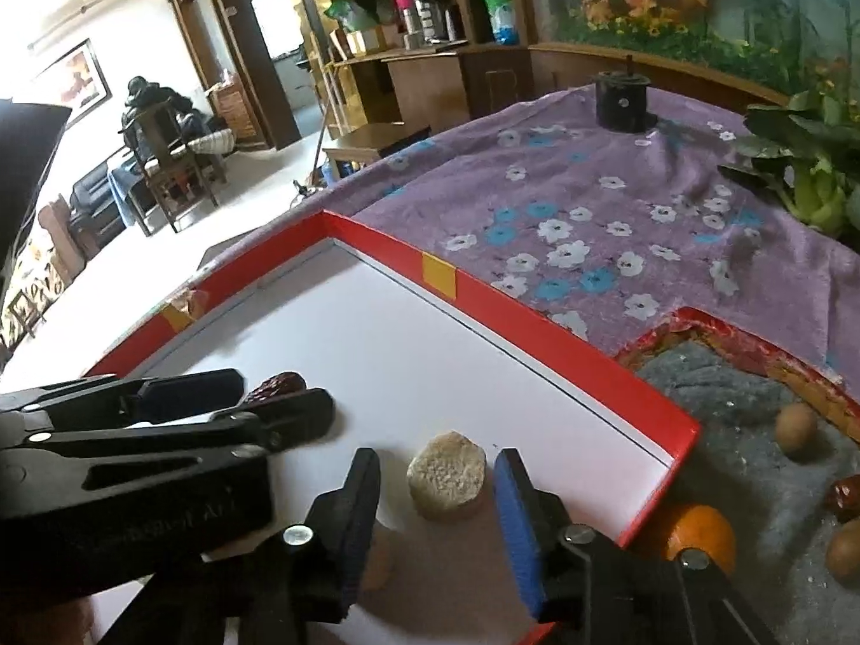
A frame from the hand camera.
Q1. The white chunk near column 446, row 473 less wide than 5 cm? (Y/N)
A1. Y.

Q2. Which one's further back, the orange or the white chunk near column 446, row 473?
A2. The white chunk.

